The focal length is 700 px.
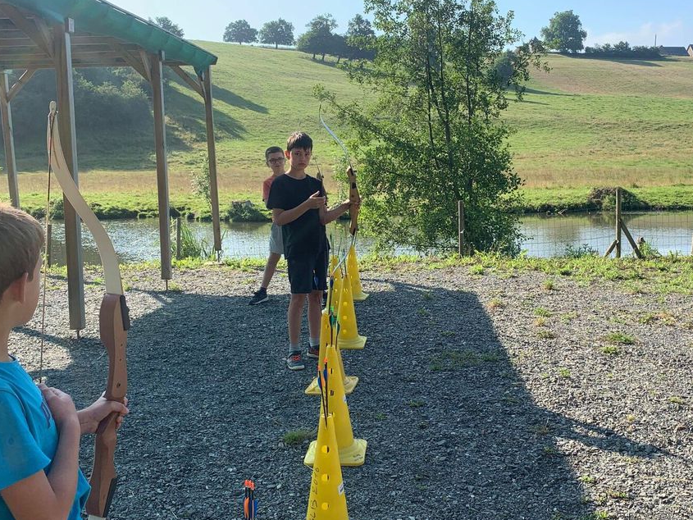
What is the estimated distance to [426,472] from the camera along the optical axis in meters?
4.07

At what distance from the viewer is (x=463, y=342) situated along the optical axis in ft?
22.2

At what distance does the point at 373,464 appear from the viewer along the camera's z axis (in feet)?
13.8

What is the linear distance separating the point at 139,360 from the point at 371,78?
12.0m

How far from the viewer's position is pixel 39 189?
114 feet

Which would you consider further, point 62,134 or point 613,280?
point 613,280

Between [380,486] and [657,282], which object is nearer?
[380,486]

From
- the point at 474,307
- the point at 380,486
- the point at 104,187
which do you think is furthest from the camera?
the point at 104,187

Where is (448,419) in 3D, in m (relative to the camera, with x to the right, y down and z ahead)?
(0.71, 1.11, 4.87)

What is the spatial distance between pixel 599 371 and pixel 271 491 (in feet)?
10.6

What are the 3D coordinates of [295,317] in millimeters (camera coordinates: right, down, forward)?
(-405, 455, 5589)

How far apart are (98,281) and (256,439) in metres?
6.86

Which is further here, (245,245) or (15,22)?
(245,245)

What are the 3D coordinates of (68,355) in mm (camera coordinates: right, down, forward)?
(-2622, 901, 6653)

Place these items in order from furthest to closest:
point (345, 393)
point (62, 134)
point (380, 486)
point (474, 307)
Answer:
point (474, 307) > point (62, 134) > point (345, 393) > point (380, 486)

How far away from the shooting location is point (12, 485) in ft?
4.64

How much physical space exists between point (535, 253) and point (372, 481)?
46.3 feet

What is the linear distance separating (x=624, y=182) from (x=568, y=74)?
46.9m

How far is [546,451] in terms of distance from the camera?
4.27 metres

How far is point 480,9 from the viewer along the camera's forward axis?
16103 millimetres

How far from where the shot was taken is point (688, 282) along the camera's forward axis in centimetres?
908

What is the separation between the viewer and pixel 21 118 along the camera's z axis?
178 feet

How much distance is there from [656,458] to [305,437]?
7.10 feet
